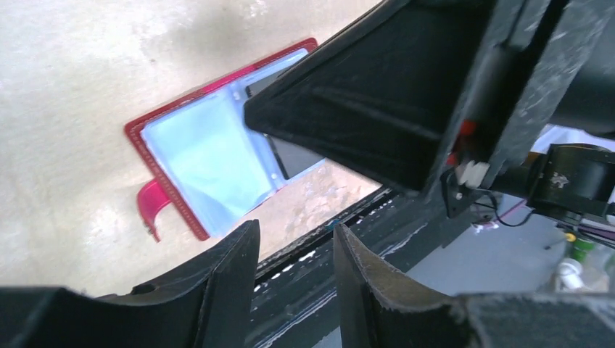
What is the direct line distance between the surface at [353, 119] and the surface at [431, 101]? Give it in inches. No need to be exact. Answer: Roughly 1 inch.
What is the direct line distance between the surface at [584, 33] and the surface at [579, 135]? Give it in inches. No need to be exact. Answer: Roughly 26 inches.
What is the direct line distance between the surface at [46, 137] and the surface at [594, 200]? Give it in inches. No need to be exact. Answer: Roughly 19 inches.
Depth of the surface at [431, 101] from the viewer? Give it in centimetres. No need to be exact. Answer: Roughly 10 centimetres.
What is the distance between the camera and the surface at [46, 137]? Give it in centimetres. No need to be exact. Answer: Roughly 18 centimetres.
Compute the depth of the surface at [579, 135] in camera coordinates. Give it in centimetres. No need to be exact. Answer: Estimated at 58 centimetres.
